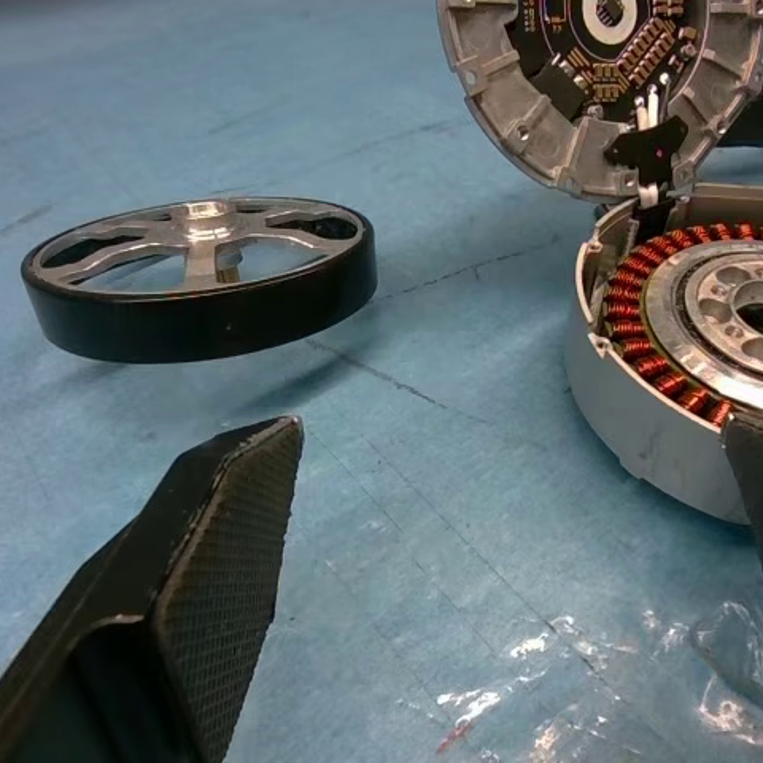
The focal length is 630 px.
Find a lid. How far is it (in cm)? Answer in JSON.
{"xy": [563, 75], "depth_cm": 15.6}
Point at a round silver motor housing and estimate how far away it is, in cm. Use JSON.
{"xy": [665, 445], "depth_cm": 12.4}
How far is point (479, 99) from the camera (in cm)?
15.0
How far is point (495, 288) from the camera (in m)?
0.19
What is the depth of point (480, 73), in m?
0.15
